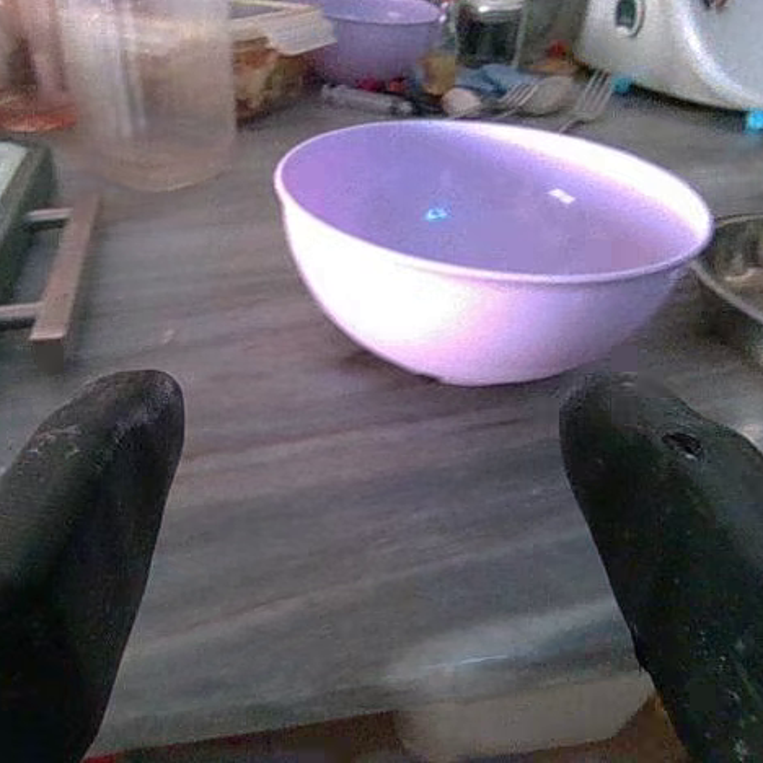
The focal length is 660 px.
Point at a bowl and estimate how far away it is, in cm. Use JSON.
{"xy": [488, 240], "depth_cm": 27.1}
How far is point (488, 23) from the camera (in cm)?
60.9
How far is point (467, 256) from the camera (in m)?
0.270
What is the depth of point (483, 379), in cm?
20.1
